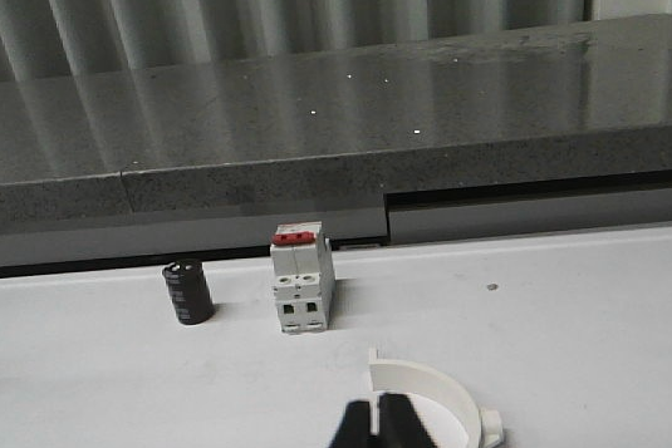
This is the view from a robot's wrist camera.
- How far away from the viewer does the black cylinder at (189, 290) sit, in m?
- Depth: 0.487m.
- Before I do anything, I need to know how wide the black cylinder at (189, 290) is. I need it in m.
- roughly 0.029m
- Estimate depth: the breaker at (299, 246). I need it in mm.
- The camera is 458mm from the breaker at (299, 246).
